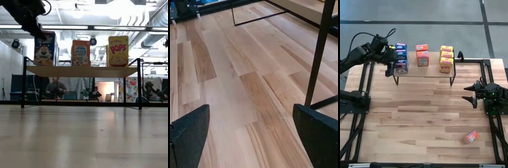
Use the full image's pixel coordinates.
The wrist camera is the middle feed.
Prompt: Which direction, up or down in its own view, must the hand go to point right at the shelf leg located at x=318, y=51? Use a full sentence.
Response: To point right at the shelf leg located at x=318, y=51, the image-frame shift for the gripper is up.

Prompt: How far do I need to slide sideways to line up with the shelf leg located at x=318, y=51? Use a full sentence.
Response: The left-right offset of the shelf leg located at x=318, y=51 with respect to the end effector is 7.8 cm to the right.

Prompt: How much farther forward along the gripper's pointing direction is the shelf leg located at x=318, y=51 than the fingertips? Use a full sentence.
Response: To be level with the shelf leg located at x=318, y=51, the gripper must still advance 7.3 cm.

